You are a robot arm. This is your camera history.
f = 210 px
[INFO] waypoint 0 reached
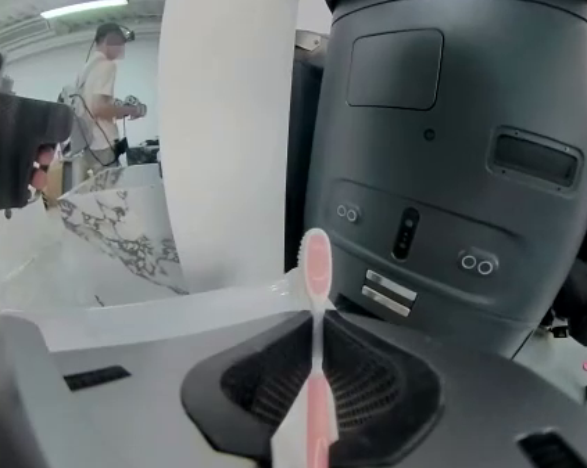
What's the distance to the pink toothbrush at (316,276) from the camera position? 11.2 cm
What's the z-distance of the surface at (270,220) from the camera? 46.6 cm
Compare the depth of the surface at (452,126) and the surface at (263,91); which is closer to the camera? The surface at (452,126)
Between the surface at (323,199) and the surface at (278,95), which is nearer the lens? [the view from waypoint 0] The surface at (278,95)
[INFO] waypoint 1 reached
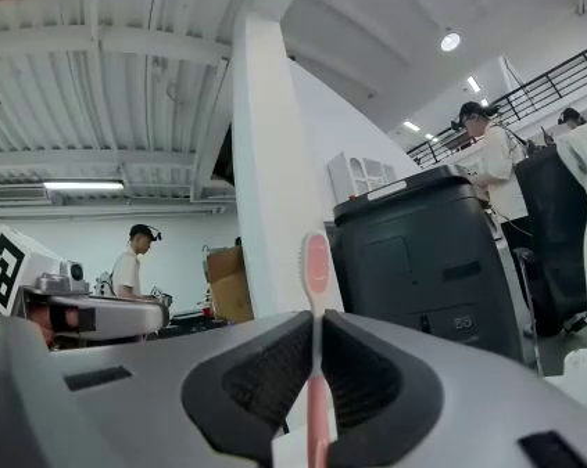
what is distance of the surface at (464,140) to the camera 425.9 cm
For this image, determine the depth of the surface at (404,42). 339.6 cm
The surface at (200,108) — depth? 193.3 cm
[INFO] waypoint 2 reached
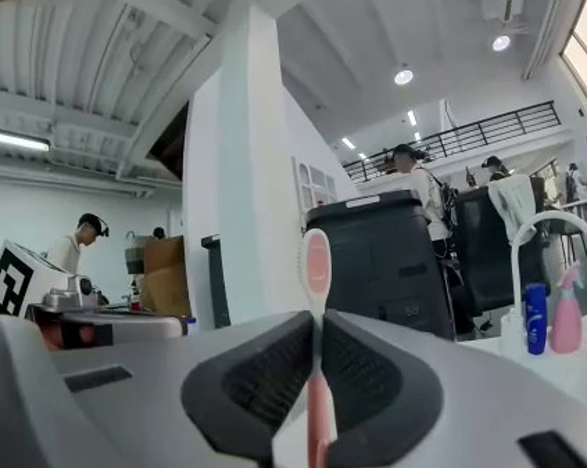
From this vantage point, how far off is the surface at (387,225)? 77.2 cm
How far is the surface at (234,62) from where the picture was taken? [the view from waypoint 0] 28.8 cm
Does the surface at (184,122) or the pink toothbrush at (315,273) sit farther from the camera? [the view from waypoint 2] The surface at (184,122)
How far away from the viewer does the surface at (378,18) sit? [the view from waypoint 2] 291.5 cm
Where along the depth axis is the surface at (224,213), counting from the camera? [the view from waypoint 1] 421.4 cm
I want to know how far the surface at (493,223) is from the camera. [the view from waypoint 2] 67.5 cm
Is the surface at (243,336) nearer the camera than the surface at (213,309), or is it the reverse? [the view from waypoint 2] The surface at (243,336)
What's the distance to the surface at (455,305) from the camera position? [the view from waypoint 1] 50.4 cm
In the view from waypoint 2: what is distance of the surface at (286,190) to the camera 80.5 cm
